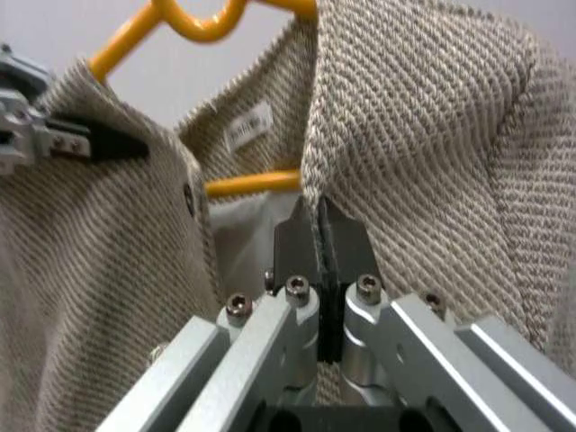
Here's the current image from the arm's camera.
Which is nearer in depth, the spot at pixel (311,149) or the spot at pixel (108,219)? the spot at pixel (311,149)
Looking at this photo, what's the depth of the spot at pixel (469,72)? 0.144 metres
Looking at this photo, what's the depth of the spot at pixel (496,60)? 0.146 metres
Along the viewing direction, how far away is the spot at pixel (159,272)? 0.196 metres
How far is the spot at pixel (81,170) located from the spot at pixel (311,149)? 0.167 metres
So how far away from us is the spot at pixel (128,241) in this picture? 0.195 metres
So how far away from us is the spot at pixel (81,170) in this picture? 0.201 metres
